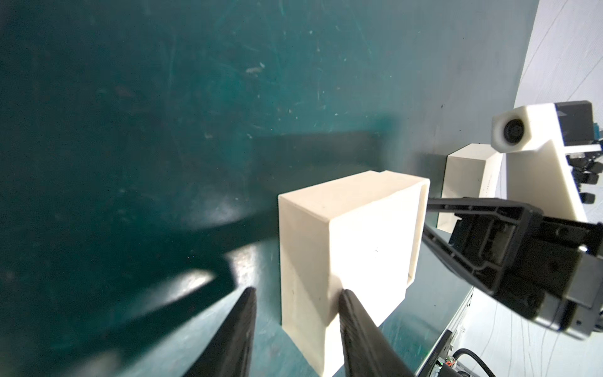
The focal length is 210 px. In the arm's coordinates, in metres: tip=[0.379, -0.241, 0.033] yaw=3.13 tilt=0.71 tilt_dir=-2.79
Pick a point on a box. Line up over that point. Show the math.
Box: pixel (350, 221)
Going straight down, the gripper lands at: (272, 276)
Offset right in the picture ≈ 0.019 m
Offset up in the picture ≈ 0.035 m
Picture right, in the arm's axes = (cos(yaw), sin(yaw)) = (cos(3.13), sin(3.13)) = (-1.000, 0.012)
Picture up, in the arm's axes = (-sin(yaw), cos(yaw)) = (-0.012, -1.000)
Move = offset right × picture right + offset up × picture up = 0.019 × (-1.000, 0.012) + 0.035 × (-0.012, -1.000) = (-0.019, -0.035) m
Target = tip + move = (0.379, -0.241) + (-0.019, -0.035) = (0.360, -0.276) m
Distance to move = √((-0.019)² + (-0.035)²) = 0.040 m
Lined up before moving (within 0.02 m)? 0.040 ≥ 0.02, so no
